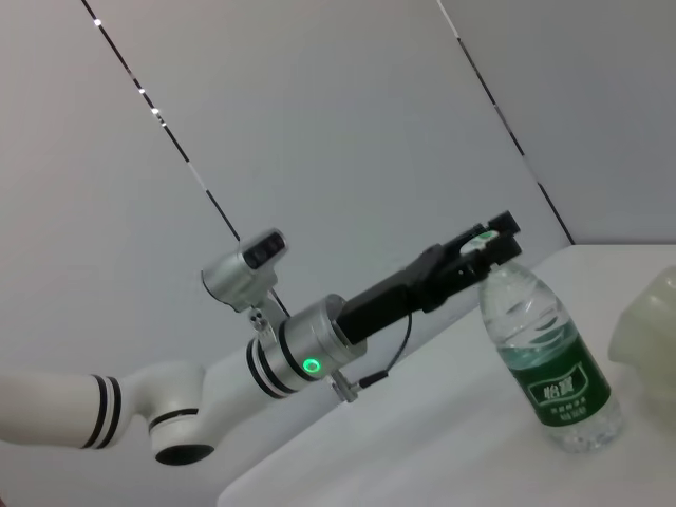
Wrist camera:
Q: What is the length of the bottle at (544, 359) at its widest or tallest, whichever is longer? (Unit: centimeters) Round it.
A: 15 centimeters
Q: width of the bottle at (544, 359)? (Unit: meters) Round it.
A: 0.06 meters
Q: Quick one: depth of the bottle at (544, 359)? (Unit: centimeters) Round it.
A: 47 centimeters
